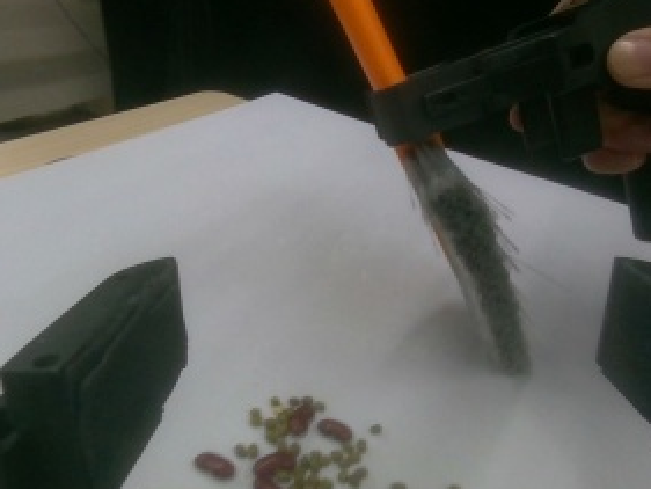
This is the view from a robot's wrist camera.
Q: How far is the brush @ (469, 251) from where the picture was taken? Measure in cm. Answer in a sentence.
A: Seen from the camera, the brush @ (469, 251) lies at a depth of 20.0 cm.
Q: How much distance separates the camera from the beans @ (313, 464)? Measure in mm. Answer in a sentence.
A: From where the picture was taken, the beans @ (313, 464) is about 200 mm away.
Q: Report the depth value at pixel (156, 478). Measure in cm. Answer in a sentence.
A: From where the picture was taken, pixel (156, 478) is about 19.2 cm away.
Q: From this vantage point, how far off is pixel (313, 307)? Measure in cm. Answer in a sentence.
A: In this image, the depth of pixel (313, 307) is roughly 28.4 cm.
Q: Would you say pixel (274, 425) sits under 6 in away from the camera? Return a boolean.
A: false
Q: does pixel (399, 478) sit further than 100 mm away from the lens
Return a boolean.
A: true
